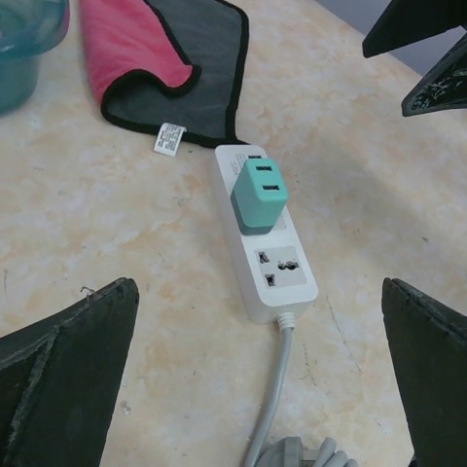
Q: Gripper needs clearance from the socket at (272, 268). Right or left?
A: Left
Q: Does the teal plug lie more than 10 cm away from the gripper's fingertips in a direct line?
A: Yes
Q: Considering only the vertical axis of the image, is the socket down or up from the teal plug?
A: Down
